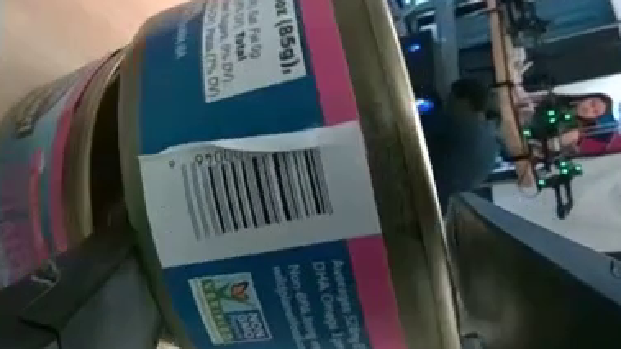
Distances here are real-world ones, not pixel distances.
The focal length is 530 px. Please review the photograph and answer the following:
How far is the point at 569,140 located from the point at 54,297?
3.617 meters

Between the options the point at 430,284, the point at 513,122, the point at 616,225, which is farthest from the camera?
the point at 616,225

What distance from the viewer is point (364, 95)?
0.256 feet

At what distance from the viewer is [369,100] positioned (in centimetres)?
7.8

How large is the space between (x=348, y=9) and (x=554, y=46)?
424.9 cm

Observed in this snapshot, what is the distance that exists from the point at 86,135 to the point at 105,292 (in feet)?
0.162

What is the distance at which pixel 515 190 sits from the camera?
147.10 inches

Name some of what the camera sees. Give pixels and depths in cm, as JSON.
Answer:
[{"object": "pink-and-blue tin", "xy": [277, 194], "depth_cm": 7.9}]

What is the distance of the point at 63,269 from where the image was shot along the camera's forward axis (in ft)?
0.235

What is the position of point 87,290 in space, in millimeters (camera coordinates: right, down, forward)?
(-28, 14, 66)

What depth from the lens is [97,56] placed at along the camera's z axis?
16.5cm

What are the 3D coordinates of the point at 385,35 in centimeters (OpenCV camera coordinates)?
(1.1, -2.1, 8.1)

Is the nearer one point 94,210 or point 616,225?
point 94,210

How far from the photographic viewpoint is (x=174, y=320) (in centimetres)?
8.9

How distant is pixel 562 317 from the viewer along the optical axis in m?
0.076

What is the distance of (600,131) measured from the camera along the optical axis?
12.084 ft

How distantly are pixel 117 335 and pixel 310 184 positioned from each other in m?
0.034

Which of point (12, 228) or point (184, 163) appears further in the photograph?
point (12, 228)
